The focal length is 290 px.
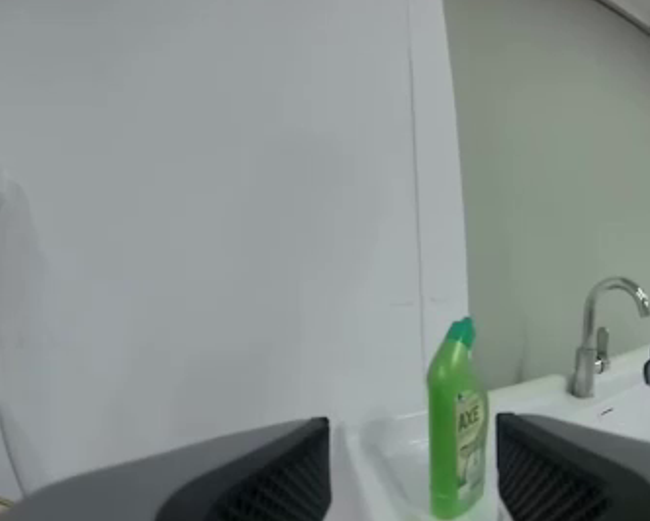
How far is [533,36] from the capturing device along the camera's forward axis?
2.449ft

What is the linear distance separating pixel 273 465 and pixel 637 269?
4.015 ft

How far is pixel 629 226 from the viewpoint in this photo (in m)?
0.669

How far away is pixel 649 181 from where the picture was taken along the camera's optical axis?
69.4 centimetres

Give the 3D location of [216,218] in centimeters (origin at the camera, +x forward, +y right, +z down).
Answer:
(52.2, -18.9, -7.3)

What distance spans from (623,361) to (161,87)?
49.83 inches

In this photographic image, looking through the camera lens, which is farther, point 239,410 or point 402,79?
point 402,79

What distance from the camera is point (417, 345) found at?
0.488 metres

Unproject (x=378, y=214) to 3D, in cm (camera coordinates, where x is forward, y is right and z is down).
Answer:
(51.7, 9.3, -8.3)

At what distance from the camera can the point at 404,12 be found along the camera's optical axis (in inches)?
22.54

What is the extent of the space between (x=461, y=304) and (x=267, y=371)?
14.30 inches

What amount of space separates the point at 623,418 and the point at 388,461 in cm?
51.6

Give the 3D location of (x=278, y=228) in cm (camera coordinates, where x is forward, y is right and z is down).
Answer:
(51.8, -7.9, -5.5)

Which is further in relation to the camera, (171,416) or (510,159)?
(510,159)

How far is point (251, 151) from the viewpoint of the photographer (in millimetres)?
534

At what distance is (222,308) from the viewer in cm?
50.4

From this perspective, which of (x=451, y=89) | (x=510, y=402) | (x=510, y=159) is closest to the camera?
(x=510, y=402)

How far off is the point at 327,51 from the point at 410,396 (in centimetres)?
69.9

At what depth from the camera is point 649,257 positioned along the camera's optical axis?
0.657 meters

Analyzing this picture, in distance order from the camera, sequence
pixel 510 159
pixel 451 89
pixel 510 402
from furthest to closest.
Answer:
pixel 510 159
pixel 451 89
pixel 510 402

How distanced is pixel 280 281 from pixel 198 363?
0.657 feet

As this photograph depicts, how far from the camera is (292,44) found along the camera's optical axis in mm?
561
